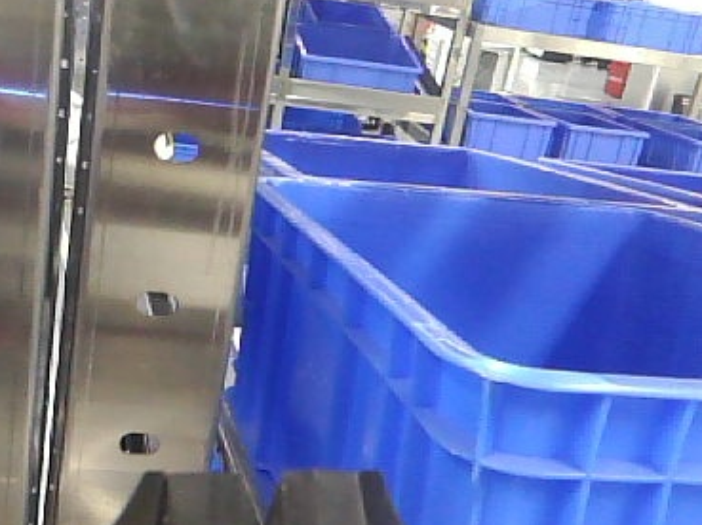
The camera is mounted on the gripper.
Question: Tell me the distance from the viewpoint to pixel (73,476). I need it in mm. No need to be exact. Return JSON.
Answer: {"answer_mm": 278}

Question: Pixel (381,402) from pixel (103,343), distance (mm)? No need to be exact. Return JSON.
Answer: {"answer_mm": 108}

Question: Of pixel (354,223) and pixel (314,408), which is a longer way from the camera? Return JSON.
Answer: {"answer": "pixel (354,223)"}

Question: depth of pixel (103,343)
I need it in mm. No need to be exact. Return JSON.
Answer: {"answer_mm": 281}

Question: Pick the nearer of pixel (381,402) and pixel (478,238). Return JSON.
Answer: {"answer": "pixel (381,402)"}

